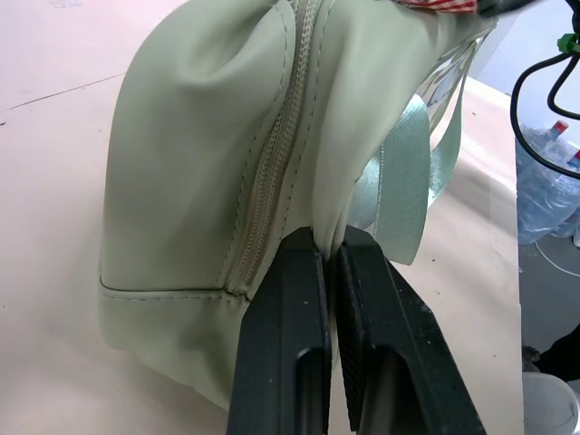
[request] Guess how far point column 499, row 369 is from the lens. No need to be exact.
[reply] 21 cm
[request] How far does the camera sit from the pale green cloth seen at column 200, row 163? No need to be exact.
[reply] 9 cm
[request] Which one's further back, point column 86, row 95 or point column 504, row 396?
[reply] point column 86, row 95
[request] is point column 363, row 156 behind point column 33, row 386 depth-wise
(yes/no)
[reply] no
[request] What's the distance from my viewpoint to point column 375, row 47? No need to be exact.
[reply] 9 cm
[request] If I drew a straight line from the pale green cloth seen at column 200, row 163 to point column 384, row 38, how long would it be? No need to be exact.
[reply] 6 cm
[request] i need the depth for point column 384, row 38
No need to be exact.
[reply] 9 cm
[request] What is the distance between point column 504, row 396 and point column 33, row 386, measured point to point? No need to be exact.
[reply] 23 cm
